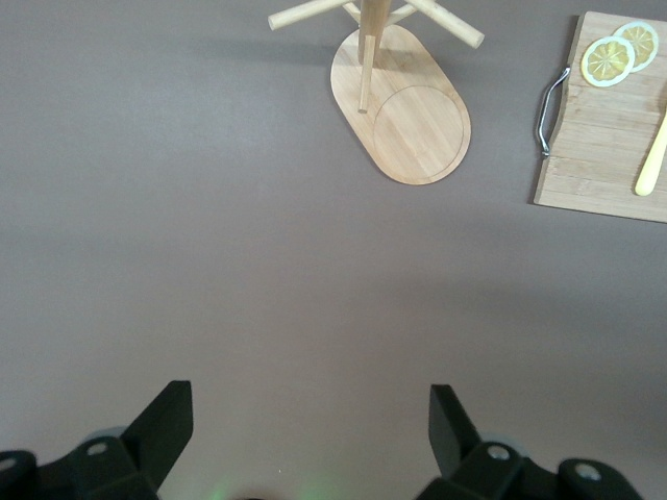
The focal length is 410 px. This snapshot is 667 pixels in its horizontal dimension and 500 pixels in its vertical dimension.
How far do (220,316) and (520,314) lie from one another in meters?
0.450

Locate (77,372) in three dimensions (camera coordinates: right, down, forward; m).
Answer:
(-0.416, 0.190, 0.643)

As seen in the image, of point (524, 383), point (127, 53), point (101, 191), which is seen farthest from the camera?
point (524, 383)

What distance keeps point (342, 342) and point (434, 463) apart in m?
0.260

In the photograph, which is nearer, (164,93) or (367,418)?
(164,93)

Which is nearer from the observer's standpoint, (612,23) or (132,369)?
(612,23)

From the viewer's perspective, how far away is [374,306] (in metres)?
0.602

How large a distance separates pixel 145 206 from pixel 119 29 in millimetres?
235

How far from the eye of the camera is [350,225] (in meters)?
0.577

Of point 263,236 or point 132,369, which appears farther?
point 132,369

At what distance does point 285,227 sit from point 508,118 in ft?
1.110

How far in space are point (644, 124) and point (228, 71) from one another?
54.8 cm

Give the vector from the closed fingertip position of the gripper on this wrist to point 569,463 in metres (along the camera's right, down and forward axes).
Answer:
(0.070, -0.009, -0.062)

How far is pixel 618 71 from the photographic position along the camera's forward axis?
1.642 feet

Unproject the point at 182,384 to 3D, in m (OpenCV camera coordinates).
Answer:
(-0.058, 0.049, 0.151)

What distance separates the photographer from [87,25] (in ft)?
1.743

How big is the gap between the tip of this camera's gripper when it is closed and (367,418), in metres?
0.521

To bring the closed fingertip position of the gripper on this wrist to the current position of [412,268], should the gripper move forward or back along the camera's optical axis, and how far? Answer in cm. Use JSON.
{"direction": "forward", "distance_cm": 42.3}

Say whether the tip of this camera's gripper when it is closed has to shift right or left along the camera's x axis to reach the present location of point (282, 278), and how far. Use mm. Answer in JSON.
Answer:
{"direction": "left", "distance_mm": 69}

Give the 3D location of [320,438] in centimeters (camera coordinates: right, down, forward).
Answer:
(-2.6, 29.9, 65.4)

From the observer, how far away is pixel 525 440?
641mm

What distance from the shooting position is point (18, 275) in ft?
2.002

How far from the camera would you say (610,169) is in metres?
0.530

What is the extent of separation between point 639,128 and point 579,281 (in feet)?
0.709

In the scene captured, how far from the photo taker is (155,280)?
60.5 cm

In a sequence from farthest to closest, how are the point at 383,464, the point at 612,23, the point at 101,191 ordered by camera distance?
the point at 383,464 > the point at 101,191 > the point at 612,23

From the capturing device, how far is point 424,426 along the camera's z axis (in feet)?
2.107
